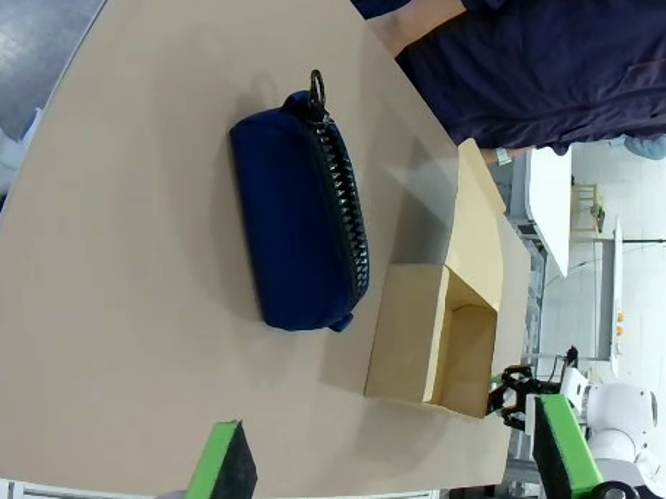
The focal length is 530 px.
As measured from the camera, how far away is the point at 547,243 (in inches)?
59.27

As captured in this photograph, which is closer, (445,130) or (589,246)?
(445,130)

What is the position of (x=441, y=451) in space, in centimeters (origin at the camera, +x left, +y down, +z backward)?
(-18.5, 35.3, -85.8)

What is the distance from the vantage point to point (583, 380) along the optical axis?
87.8 centimetres

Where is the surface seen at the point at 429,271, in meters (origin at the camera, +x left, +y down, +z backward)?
(-0.125, 0.028, -0.673)

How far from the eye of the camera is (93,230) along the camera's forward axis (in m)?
0.37

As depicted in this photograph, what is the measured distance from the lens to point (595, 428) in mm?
868

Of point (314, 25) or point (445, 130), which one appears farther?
point (445, 130)

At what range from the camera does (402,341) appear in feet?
2.16

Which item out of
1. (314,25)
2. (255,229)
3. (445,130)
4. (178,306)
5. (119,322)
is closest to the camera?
(119,322)

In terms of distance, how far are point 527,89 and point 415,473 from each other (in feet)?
2.13

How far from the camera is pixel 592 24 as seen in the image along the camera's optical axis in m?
0.68

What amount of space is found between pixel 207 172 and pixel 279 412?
0.26 metres

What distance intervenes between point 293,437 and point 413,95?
1.722ft

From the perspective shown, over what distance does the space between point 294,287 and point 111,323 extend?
173mm

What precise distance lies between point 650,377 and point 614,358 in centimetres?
69.9

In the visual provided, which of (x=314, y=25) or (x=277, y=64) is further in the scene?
(x=314, y=25)

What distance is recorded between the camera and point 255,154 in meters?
0.47

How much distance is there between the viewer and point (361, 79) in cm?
66.1

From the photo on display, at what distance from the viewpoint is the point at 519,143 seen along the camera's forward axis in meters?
0.91

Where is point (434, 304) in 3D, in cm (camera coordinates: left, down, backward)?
(-12.7, 6.9, -65.1)

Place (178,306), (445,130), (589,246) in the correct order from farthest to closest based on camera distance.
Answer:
(589,246)
(445,130)
(178,306)

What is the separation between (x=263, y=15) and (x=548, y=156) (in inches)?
50.65
